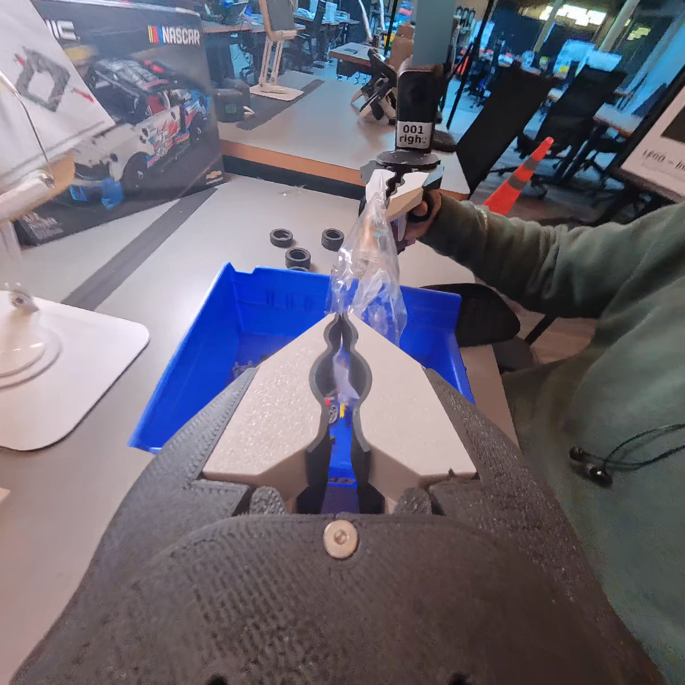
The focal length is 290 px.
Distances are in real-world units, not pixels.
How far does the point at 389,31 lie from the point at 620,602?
3.168 meters

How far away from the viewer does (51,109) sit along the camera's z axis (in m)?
0.288

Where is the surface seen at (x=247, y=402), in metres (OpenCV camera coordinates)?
(-0.027, 0.017, 0.083)

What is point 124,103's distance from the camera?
446mm

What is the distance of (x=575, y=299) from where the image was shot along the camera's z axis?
421 mm

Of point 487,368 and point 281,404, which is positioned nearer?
point 281,404

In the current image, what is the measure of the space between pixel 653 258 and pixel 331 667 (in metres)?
0.469

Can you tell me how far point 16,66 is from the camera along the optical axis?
264 mm

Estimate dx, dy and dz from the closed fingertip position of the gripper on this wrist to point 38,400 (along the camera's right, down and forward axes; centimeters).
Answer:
(-31.0, 7.4, 14.0)

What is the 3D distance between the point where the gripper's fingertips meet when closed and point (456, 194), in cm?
67.3

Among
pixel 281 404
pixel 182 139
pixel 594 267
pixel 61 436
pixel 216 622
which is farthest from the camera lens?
pixel 182 139

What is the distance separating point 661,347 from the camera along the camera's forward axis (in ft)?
0.901

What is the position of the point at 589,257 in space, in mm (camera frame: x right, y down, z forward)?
(336, -116, 391)

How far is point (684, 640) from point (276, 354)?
0.330 meters

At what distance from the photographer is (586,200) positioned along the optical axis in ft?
10.634

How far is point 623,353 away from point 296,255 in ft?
1.505

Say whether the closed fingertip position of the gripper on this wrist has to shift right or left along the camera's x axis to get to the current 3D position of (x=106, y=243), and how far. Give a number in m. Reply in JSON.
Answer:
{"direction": "left", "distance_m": 0.386}

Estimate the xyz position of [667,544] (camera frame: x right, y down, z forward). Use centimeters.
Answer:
(24.1, 15.0, 21.3)

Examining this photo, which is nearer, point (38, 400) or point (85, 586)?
point (85, 586)

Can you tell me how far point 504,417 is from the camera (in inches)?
14.38

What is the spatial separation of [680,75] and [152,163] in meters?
1.019

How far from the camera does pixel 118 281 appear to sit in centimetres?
42.1

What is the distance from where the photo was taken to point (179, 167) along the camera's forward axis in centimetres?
56.7

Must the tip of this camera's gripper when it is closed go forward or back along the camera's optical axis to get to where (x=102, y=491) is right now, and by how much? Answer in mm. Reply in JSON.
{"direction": "forward", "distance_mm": 102}

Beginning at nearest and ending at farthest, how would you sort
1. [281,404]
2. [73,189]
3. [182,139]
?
[281,404] → [73,189] → [182,139]

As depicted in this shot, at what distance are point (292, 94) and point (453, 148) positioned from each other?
2.136 feet

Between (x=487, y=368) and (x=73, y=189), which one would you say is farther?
(x=73, y=189)
